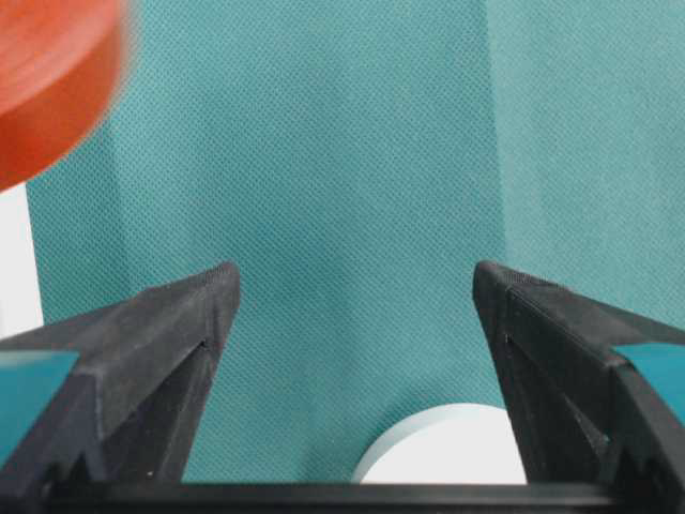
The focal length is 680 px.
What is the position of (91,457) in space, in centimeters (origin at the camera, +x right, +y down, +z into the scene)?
(-3.2, 2.8, 9.2)

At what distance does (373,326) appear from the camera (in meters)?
0.208

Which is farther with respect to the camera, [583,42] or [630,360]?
[583,42]

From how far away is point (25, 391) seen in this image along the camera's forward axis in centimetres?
9.0

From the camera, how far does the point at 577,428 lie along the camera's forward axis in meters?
0.127

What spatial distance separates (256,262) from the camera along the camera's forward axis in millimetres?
207

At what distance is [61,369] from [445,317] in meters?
0.135

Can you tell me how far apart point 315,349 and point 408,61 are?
0.092 metres

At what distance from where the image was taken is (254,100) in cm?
20.7

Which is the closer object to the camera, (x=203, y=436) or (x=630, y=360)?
(x=630, y=360)

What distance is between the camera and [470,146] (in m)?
0.207

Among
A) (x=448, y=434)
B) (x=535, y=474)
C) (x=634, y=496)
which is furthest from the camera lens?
(x=448, y=434)

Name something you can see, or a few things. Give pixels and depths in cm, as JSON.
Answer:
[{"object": "white roll", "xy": [445, 450], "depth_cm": 19.2}]

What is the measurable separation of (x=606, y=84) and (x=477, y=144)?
1.70 inches

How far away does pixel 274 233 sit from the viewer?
20.7cm

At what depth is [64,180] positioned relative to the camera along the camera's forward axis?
206 mm

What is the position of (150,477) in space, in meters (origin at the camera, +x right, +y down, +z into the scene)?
(-0.033, 0.040, 0.122)

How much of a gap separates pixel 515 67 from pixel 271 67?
74 mm
